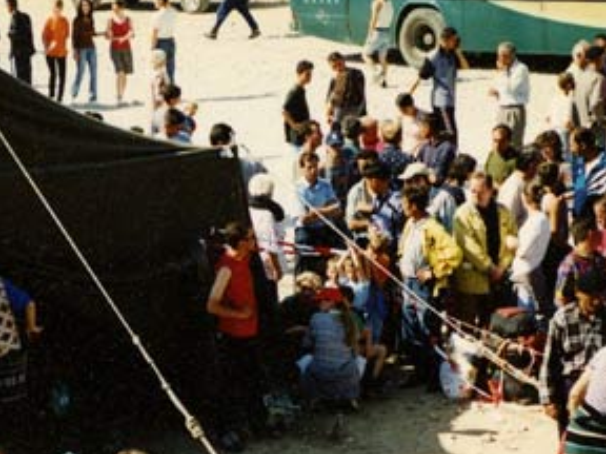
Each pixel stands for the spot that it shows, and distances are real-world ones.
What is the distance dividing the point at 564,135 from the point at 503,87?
3.68ft

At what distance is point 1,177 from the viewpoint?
10919mm

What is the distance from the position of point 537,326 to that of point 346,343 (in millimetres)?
1515

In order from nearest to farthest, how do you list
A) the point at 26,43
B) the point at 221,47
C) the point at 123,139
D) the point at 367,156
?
the point at 123,139 → the point at 367,156 → the point at 26,43 → the point at 221,47

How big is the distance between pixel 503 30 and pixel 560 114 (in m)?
8.74

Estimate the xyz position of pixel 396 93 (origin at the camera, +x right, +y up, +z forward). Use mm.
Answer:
(1389, 1996, 25400)

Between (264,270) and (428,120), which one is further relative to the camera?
(428,120)

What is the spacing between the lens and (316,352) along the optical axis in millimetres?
12453

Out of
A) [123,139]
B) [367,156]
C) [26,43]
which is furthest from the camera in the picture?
[26,43]

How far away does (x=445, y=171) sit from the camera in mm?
15432

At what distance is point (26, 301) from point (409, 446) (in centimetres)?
302

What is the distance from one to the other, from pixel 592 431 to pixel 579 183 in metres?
5.37

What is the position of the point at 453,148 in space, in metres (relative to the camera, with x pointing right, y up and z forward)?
(1.38, 0.73, 15.71)

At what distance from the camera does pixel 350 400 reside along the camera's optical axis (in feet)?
41.1

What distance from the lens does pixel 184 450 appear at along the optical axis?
468 inches

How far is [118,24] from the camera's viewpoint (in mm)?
24521

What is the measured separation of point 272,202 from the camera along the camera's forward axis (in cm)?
1441

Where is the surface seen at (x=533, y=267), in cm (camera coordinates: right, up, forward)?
(175, -32, 1295)

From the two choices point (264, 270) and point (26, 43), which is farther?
point (26, 43)

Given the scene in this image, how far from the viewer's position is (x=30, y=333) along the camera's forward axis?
10.9 metres

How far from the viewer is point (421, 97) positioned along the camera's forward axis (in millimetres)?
25638

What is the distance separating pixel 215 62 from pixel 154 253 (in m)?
17.3
